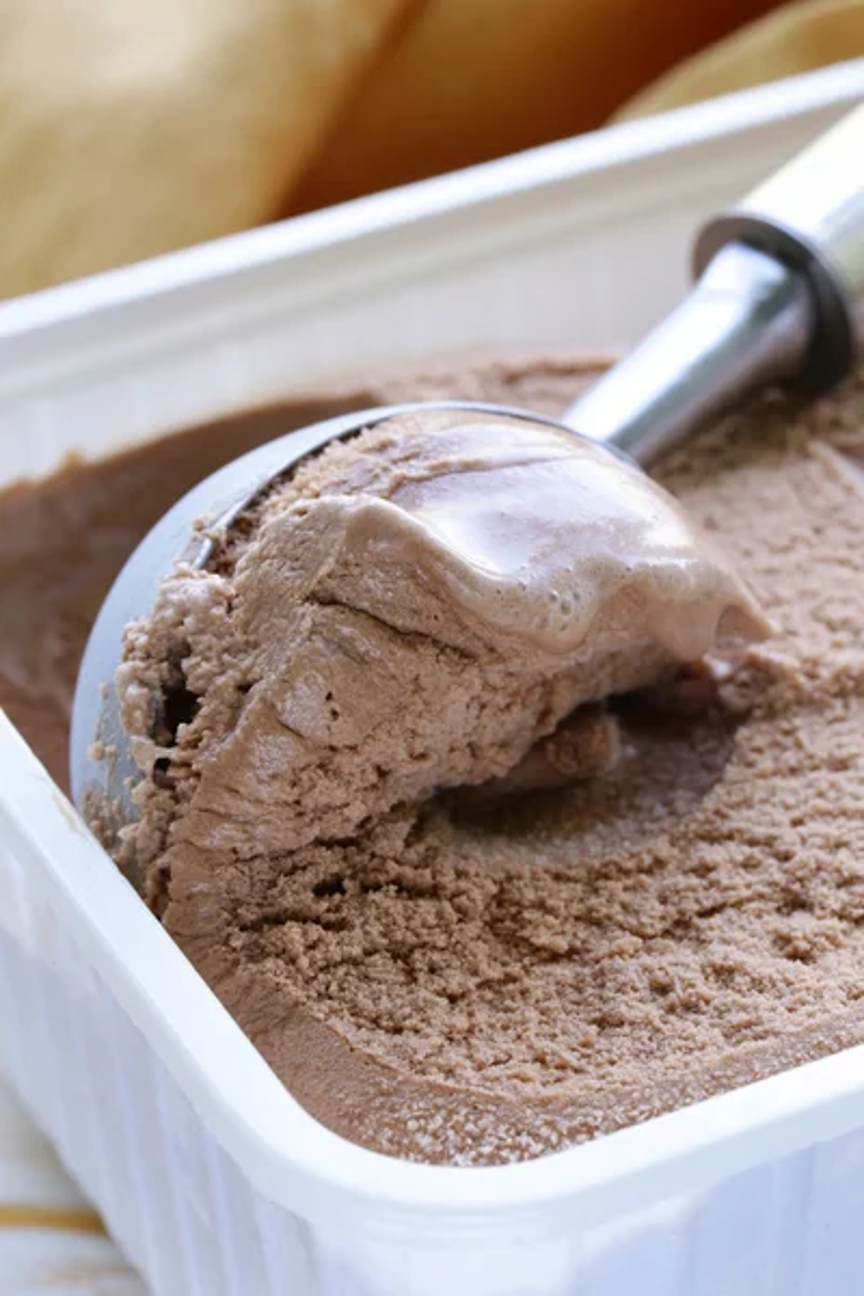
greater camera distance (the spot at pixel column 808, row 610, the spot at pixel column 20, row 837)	The spot at pixel column 808, row 610
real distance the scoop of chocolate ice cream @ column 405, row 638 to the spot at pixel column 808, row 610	6.1cm
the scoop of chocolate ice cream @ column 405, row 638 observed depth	26.7cm
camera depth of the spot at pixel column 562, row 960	26.7cm
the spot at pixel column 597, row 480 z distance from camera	27.9cm
